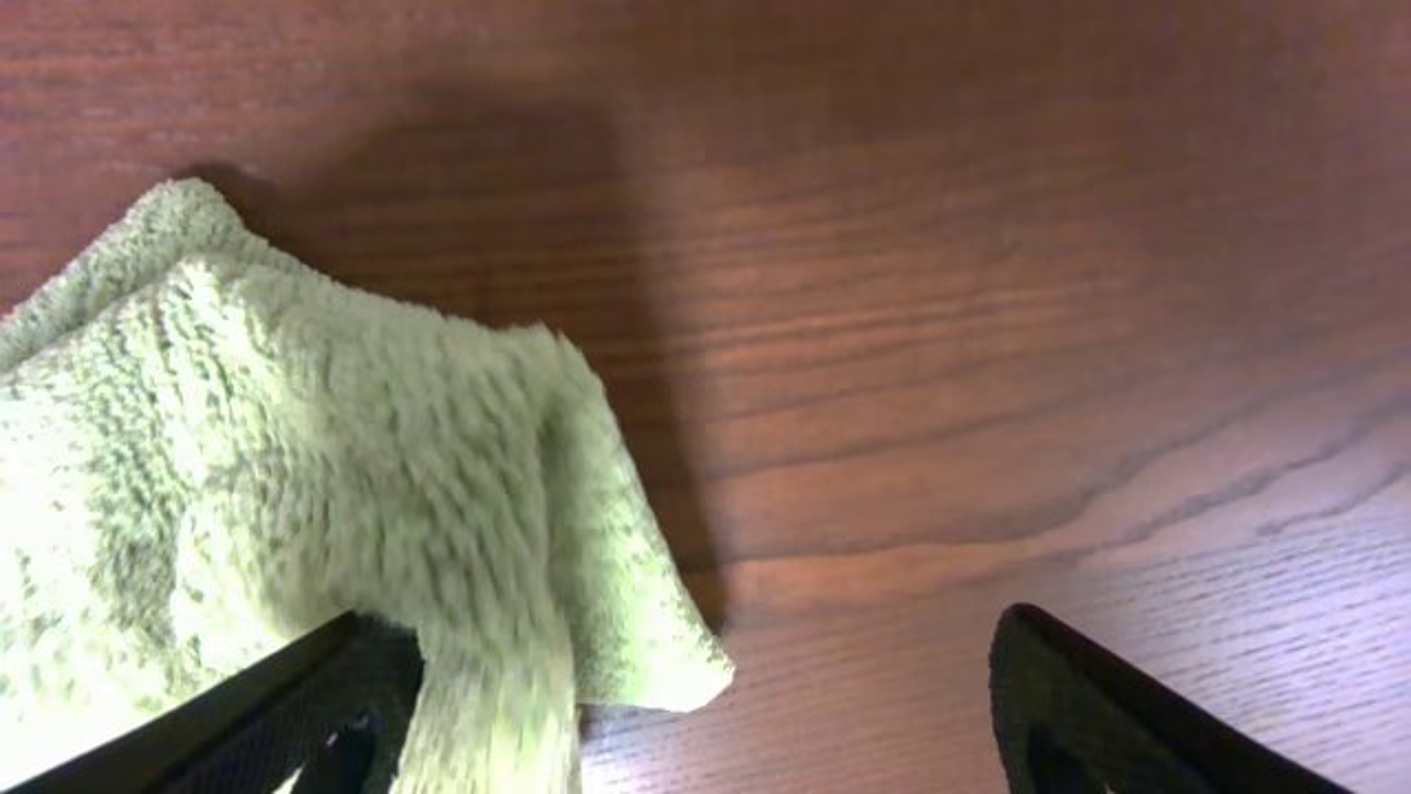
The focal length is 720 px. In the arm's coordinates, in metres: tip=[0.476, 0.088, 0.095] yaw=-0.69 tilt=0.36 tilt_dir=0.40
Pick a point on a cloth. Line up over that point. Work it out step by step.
Cloth: pixel (300, 453)
Spot straight below the gripper: (647, 512)
Offset right in the picture ≈ -0.064 m
Offset up in the picture ≈ 0.021 m
Picture right, in the arm's axes = (cos(yaw), sin(yaw)) = (cos(-0.69), sin(-0.69)) = (0.771, -0.637)
Picture up, in the arm's axes = (-sin(yaw), cos(yaw)) = (0.637, 0.771)
Move = offset right × picture right + offset up × picture up = -0.064 × (0.771, -0.637) + 0.021 × (0.637, 0.771) = (-0.036, 0.057) m
New position = tip + move = (0.476, 0.088) + (-0.036, 0.057) = (0.440, 0.145) m
Length of the move = √((-0.036)² + 0.057²) = 0.067 m
Lined up to begin with (within 0.02 m)? 0.067 ≥ 0.02, so no
